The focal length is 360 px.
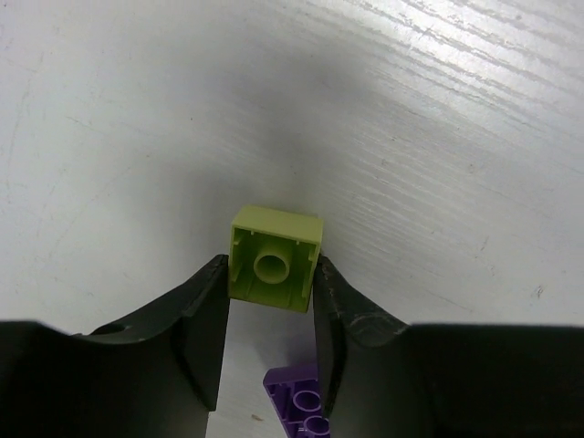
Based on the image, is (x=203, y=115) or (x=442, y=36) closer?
(x=442, y=36)

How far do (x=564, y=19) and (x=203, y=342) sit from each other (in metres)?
0.142

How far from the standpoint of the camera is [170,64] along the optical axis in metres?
0.129

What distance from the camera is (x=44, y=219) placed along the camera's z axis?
0.166 metres

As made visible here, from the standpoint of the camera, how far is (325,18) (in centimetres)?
11.6

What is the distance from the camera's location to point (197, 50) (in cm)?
12.6

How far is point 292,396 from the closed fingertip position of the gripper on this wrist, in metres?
0.061

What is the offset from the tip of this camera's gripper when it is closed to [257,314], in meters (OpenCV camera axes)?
(-0.008, 0.027, 0.020)

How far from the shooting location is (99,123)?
5.59 inches

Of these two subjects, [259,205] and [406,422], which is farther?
[259,205]

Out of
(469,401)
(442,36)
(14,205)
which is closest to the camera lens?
(469,401)

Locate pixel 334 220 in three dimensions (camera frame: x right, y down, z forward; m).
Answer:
(0.020, -0.001, 0.144)

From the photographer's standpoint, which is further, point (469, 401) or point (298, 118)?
point (298, 118)

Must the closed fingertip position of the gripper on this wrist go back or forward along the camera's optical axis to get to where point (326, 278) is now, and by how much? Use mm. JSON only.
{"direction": "back", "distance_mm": 36}

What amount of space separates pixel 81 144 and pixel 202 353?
0.343 feet

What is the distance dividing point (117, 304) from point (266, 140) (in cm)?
11.6

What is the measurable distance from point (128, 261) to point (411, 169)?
0.132m

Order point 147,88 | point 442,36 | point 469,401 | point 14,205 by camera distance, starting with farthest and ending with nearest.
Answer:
1. point 14,205
2. point 147,88
3. point 442,36
4. point 469,401

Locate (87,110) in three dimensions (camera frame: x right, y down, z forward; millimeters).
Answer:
(-78, -44, 141)

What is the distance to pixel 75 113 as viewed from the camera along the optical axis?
14.2 centimetres

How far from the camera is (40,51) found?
0.134m

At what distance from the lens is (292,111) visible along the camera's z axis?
0.424 ft

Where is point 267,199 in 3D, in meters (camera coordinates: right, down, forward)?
(-0.007, -0.009, 0.145)

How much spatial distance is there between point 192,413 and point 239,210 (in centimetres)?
8.0

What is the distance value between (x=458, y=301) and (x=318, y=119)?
0.096 meters

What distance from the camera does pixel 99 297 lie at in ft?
0.591

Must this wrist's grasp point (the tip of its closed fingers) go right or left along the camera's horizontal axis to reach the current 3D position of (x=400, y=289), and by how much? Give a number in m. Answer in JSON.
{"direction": "right", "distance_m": 0.054}
